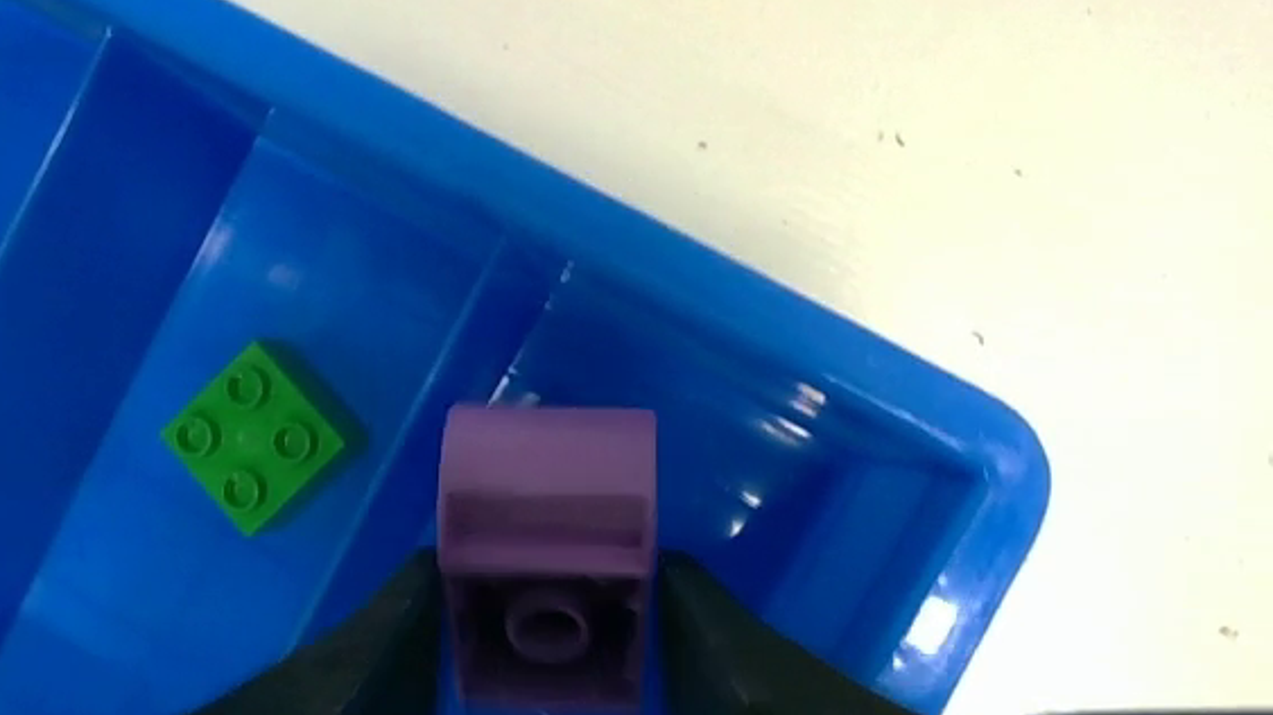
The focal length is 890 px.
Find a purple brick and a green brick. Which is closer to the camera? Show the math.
Purple brick: at (550, 541), depth ≈ 12.9 cm
Green brick: at (258, 435), depth ≈ 19.7 cm
Depths: 12.9 < 19.7
Closer to the camera: purple brick
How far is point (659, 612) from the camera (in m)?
0.138
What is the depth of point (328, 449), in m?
0.196
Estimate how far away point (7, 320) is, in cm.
17.0
